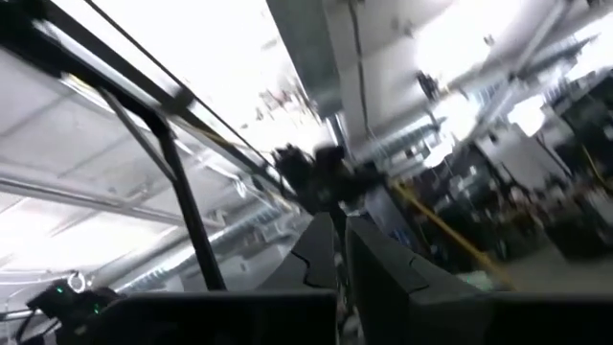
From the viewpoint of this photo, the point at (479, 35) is 11.1 feet away.
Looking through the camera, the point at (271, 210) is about 17.7 feet away.
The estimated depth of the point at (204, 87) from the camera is 8.3 feet.
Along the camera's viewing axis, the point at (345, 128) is 13.0 feet out.
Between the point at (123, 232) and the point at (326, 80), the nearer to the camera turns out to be the point at (326, 80).
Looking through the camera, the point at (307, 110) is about 10.9 feet away.
